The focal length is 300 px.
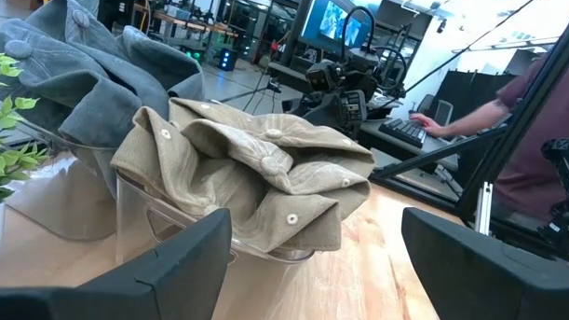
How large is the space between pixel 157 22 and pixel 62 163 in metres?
5.126

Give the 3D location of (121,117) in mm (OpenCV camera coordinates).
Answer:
(-128, -34, 237)

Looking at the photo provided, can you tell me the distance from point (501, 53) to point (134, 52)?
5.754 m

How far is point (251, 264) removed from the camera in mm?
231

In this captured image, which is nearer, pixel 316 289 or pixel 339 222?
pixel 339 222

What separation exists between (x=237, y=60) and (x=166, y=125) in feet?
20.104

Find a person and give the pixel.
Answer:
[535,124]

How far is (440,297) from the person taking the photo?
3.29 inches

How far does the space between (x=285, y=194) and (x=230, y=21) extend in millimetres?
6088

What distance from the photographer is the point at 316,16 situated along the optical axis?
113.5 cm

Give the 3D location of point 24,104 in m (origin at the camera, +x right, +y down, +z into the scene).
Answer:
(-0.161, -0.034, 0.185)

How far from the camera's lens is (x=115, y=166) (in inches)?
8.12

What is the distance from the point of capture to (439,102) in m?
4.913

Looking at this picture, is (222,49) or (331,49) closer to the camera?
(331,49)

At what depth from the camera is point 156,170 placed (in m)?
0.209

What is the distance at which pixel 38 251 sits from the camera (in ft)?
0.856

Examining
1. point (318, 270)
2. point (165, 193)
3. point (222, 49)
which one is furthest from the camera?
point (222, 49)

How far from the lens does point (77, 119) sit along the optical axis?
0.697 feet
